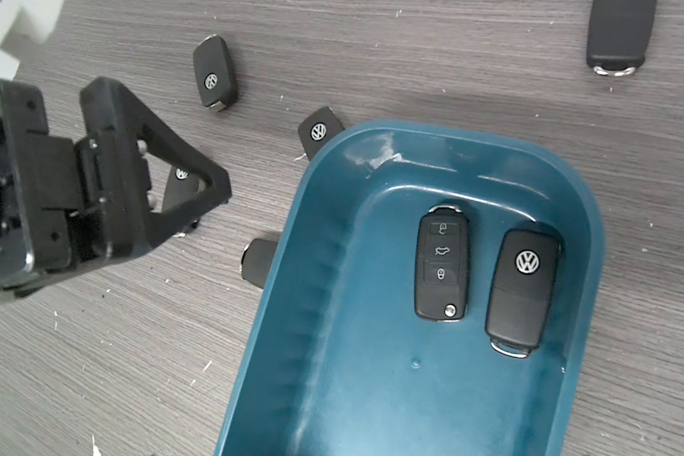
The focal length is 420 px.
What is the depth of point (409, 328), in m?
0.28
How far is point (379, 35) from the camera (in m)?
0.34
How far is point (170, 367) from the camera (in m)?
0.35
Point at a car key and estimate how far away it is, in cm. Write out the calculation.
Pixel: (525, 271)
Opposite edges: (491, 287), (550, 299)
Size in pixels = √((550 − 491)² + (299 − 287)²) = 60 px
Actual size ≈ 3.2 cm
Distance from the camera = focal length × actual size ÷ size in pixels = 420 × 3.2 ÷ 60 = 22.4 cm
